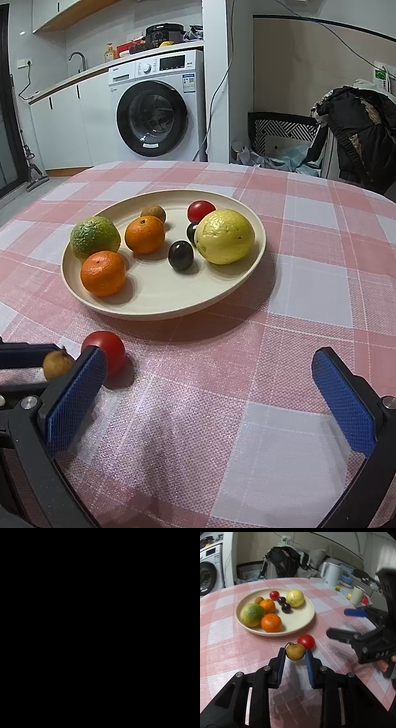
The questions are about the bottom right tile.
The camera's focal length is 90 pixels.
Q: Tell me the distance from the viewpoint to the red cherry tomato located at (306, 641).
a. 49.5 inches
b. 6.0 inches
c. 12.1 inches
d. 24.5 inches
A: b
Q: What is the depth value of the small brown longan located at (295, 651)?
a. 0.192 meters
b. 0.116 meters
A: b
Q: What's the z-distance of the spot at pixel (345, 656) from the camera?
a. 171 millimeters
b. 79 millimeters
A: a
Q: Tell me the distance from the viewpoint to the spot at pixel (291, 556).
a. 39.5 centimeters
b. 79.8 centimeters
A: b
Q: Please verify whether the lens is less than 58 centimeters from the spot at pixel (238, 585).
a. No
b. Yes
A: b
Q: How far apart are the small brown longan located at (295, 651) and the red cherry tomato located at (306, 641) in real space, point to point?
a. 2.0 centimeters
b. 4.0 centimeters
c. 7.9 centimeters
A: b
